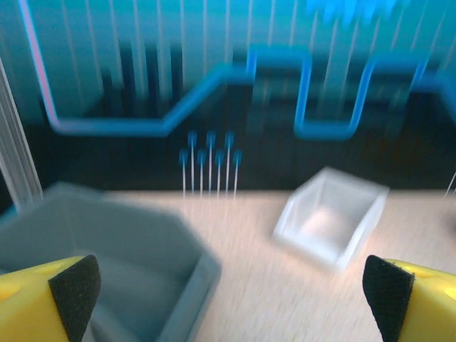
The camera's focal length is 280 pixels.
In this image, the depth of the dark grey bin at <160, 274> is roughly thirty-nine centimetres.
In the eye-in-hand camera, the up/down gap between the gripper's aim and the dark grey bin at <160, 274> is twenty-four centimetres down.
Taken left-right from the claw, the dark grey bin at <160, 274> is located ten centimetres left.
